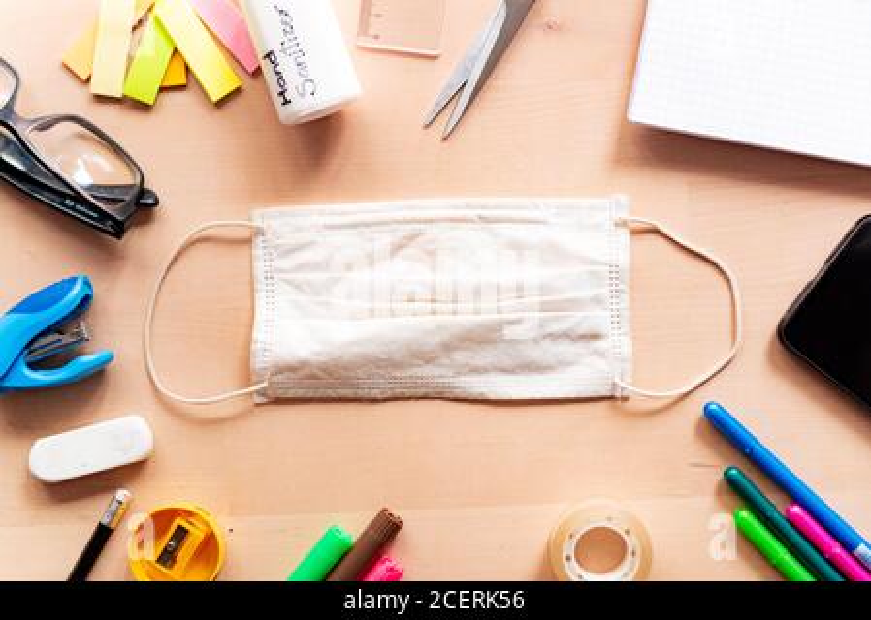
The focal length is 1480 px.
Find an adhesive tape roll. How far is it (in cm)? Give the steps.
Position in the image: (604, 526)
Opposite edges: (548, 543), (650, 547)
Size in pixels = √((650 - 548)² + (547 - 543)²) = 102 px
True size ≈ 4.6 cm
Distance from the camera = focal length × true size / size in pixels = 1480 × 4.6 / 102 = 66.7 cm
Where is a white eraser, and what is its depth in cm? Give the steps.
Position in the image: (92, 450)
Opposite edges: (30, 465), (152, 433)
Size in pixels = √((152 - 30)² + (465 - 433)²) = 126 px
True size ≈ 5.9 cm
Distance from the camera = focal length × true size / size in pixels = 1480 × 5.9 / 126 = 69.3 cm
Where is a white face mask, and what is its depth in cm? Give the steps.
Position in the image: (443, 303)
Opposite edges: (152, 303), (740, 303)
Size in pixels = 740 - 152 = 588 px
True size ≈ 27.3 cm
Distance from the camera = focal length × true size / size in pixels = 1480 × 27.3 / 588 = 68.7 cm
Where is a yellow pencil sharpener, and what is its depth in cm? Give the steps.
Position in the image: (177, 545)
Opposite edges: (129, 551), (224, 539)
Size in pixels = √((224 - 129)² + (551 - 539)²) = 96 px
True size ≈ 4.4 cm
Distance from the camera = focal length × true size / size in pixels = 1480 × 4.4 / 96 = 67.8 cm
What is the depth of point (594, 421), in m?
0.68
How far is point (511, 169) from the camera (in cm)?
69.0
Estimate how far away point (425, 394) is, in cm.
68.8
